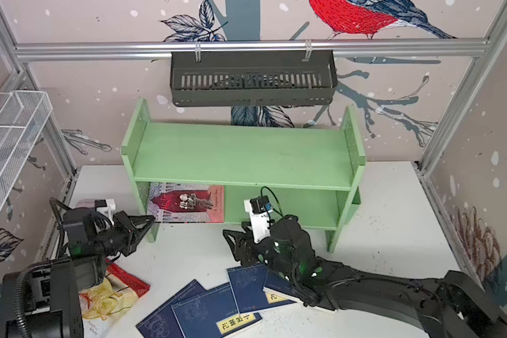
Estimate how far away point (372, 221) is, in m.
1.085
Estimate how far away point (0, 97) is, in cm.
89.3
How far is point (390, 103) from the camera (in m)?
1.098
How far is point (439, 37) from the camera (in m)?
0.945
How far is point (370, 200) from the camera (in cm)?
113.4
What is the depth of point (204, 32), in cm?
94.4
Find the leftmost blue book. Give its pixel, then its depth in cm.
(161, 329), 87.6 cm
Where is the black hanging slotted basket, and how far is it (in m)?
(198, 77), 0.953 m
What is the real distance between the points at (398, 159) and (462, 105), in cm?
24.5
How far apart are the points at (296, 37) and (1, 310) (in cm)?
86.8
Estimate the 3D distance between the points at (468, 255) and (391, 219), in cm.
22.7
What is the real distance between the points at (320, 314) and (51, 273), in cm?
63.6
